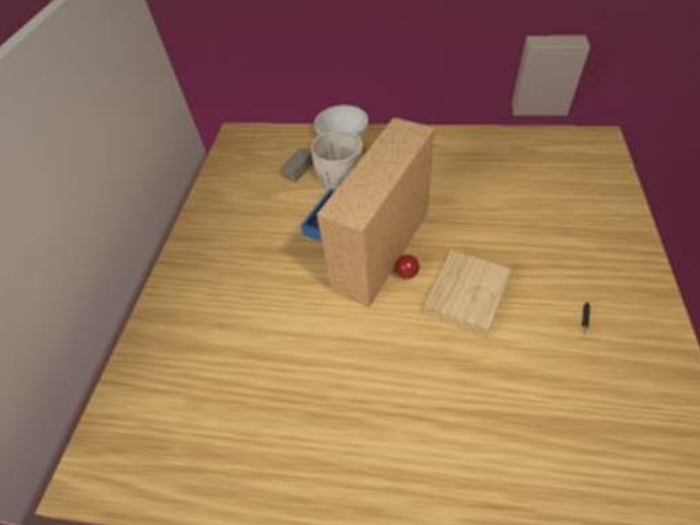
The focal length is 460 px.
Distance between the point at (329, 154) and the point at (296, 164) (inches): 2.6 inches
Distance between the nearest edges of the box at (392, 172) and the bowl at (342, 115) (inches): 6.2 inches
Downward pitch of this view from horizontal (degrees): 51 degrees
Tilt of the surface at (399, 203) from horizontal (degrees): 90 degrees
